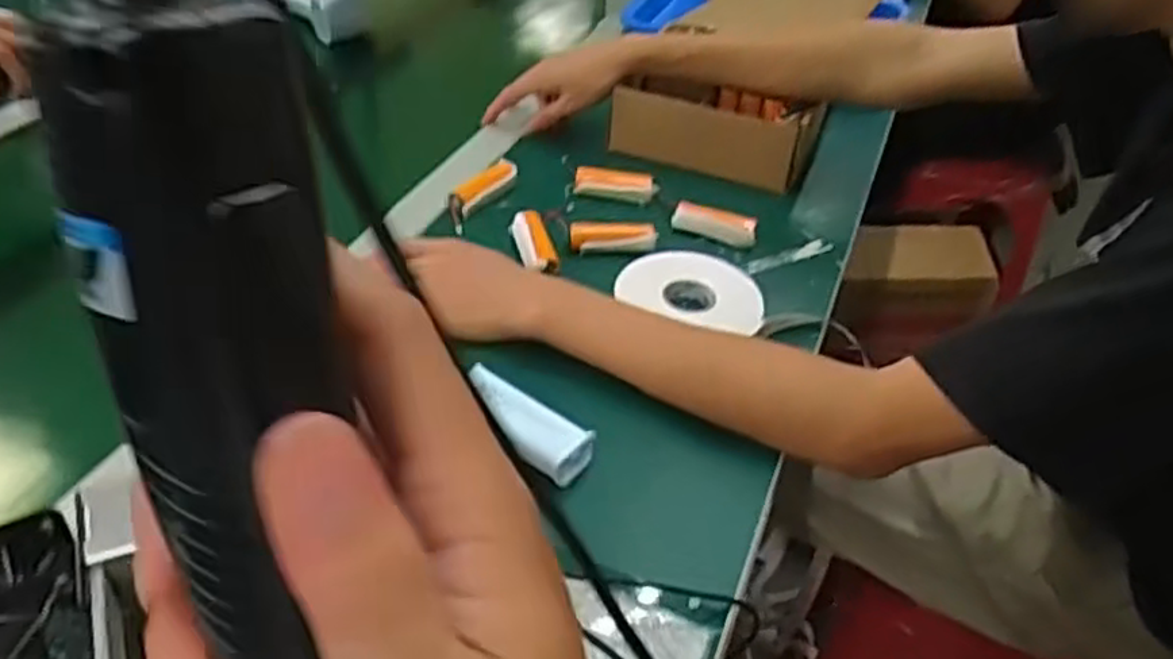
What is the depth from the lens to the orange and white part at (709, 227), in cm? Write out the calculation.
Opposite edges: (672, 214), (755, 235)
True size across the view ≈ 7.8 cm
Size in pixels = sqrt((755 - 672)^2 + (235 - 214)^2) = 86 px
Focal length ≈ 900 px
Distance from the camera = focal length * true size / size in pixels = 900 * 7.8 / 86 = 81.6 cm
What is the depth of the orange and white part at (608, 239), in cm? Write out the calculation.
Opposite edges: (569, 237), (657, 237)
True size across the view ≈ 7.6 cm
Size in pixels = 657 - 569 = 88 px
Distance from the camera = focal length * true size / size in pixels = 900 * 7.6 / 88 = 77.7 cm
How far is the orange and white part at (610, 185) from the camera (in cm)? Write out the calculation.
Opposite edges: (574, 178), (657, 191)
True size across the view ≈ 8.0 cm
Size in pixels = sqrt((657 - 574)^2 + (191 - 178)^2) = 84 px
Distance from the camera = focal length * true size / size in pixels = 900 * 8.0 / 84 = 85.7 cm
